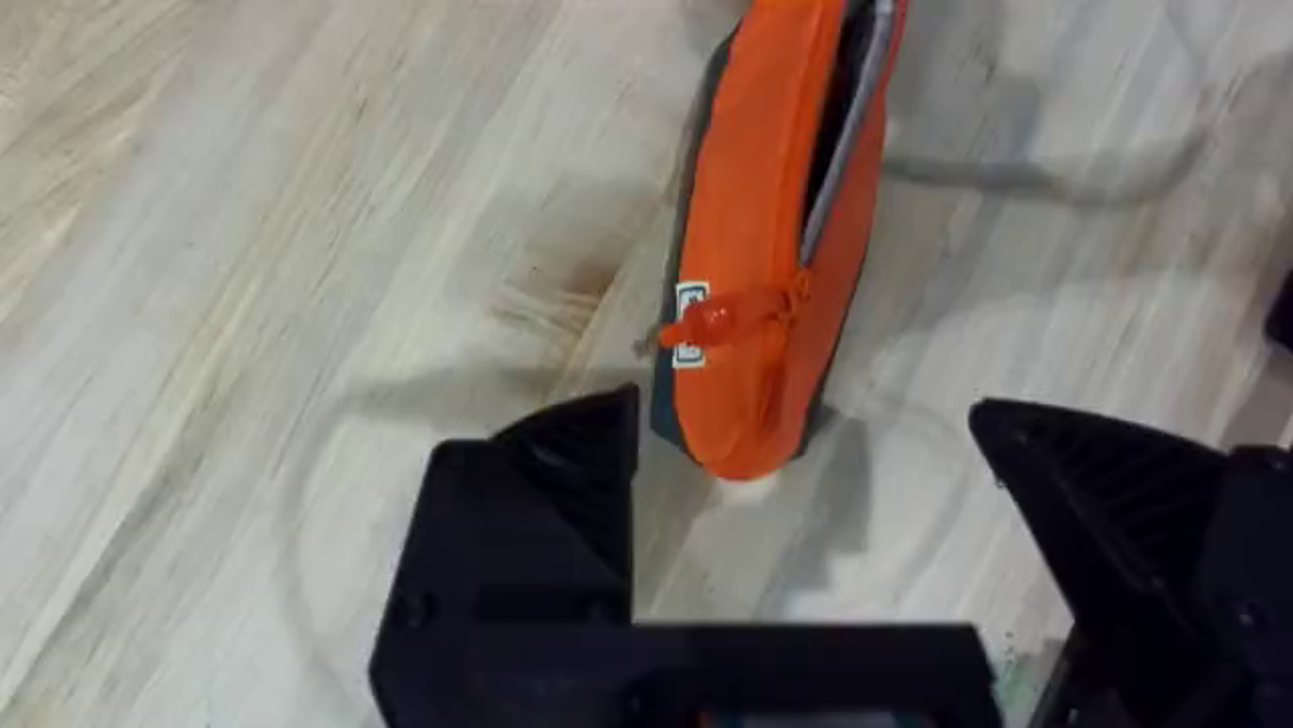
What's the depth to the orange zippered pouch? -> 26.8 cm or so.
